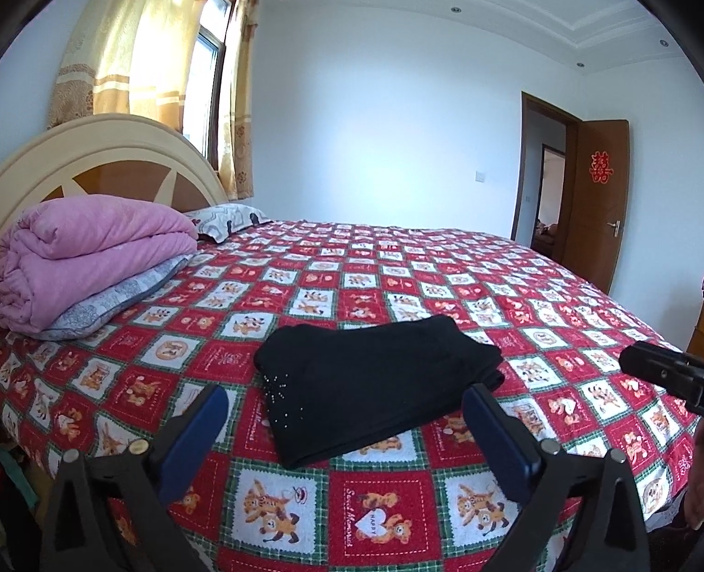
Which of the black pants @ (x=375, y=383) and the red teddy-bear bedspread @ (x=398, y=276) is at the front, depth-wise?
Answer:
the black pants
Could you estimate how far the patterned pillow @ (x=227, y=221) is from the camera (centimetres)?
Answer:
around 103.6 centimetres
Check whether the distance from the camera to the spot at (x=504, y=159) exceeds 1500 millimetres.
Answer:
yes
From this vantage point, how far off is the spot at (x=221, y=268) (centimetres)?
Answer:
around 68.9 centimetres
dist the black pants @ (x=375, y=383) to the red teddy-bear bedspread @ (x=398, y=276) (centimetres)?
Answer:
around 45.4 centimetres
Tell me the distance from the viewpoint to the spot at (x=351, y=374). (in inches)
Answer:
around 11.4 inches
